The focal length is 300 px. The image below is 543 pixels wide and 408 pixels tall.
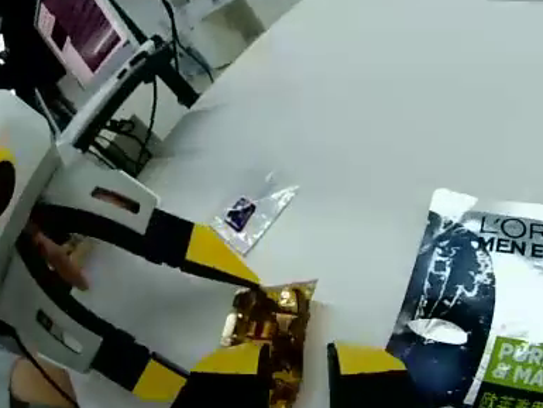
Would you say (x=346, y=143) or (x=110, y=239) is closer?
(x=110, y=239)

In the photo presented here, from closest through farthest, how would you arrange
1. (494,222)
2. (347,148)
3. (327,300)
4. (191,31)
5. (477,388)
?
(477,388)
(494,222)
(327,300)
(347,148)
(191,31)

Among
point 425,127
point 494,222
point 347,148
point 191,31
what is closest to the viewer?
point 494,222

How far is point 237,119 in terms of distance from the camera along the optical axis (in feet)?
1.090

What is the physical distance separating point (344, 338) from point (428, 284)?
4.4cm

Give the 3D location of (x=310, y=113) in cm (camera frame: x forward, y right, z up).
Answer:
(25.1, 3.3, 7.9)

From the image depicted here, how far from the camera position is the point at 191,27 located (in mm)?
2955

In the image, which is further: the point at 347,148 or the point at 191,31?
the point at 191,31

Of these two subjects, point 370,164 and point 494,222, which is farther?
point 370,164

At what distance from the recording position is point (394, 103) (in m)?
0.198

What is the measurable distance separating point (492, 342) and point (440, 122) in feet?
0.445

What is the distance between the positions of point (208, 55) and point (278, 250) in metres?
3.654

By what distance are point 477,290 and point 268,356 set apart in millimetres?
86

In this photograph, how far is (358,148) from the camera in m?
0.191

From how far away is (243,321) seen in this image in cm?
15.5

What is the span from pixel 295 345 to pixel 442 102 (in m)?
0.177

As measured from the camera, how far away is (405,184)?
15.2cm

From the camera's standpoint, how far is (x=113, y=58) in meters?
0.369

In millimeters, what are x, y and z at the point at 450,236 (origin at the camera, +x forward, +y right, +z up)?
(117, 80, -14)

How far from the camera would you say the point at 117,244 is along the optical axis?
14.2 cm

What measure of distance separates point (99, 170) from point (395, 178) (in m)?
0.161

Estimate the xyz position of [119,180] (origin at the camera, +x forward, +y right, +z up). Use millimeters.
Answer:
(141, -79, 13)

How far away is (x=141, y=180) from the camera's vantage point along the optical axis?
0.410 m
